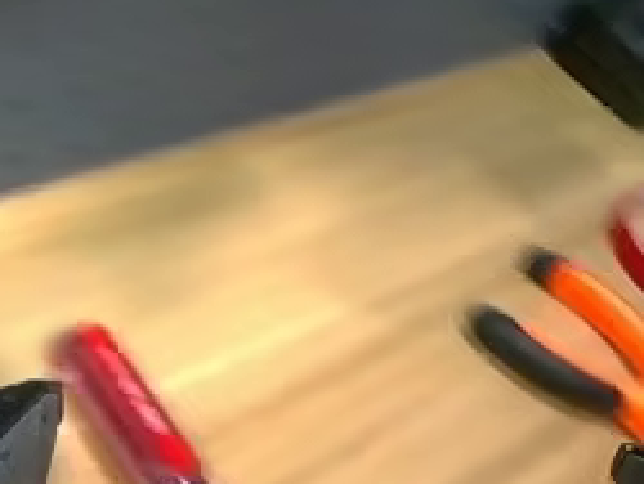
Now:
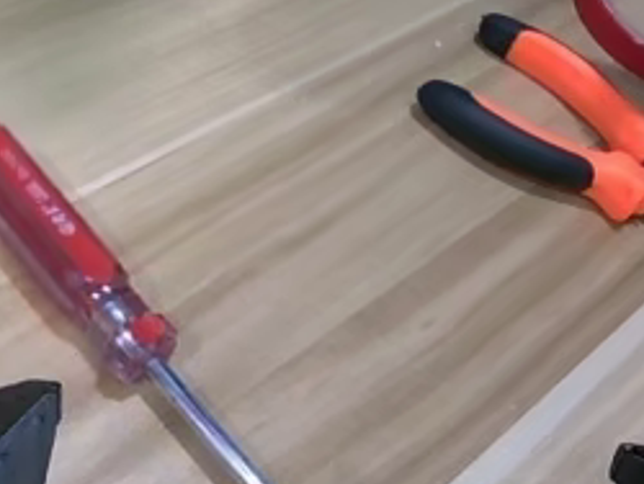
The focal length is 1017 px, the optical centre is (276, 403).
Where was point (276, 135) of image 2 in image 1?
[339, 346]
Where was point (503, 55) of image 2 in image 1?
[544, 285]
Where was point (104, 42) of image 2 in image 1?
[192, 252]
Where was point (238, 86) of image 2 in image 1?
[307, 299]
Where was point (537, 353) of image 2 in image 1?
out of view
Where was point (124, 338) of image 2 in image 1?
out of view
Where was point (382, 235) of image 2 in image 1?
[430, 445]
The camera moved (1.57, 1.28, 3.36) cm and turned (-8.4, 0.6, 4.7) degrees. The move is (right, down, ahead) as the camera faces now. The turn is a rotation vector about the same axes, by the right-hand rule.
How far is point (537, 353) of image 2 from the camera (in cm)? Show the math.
Match in image 1: out of view, so can't triangulate
Depth: about 32.3 cm
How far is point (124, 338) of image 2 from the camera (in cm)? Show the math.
Match in image 1: out of view, so can't triangulate
Depth: about 27.5 cm
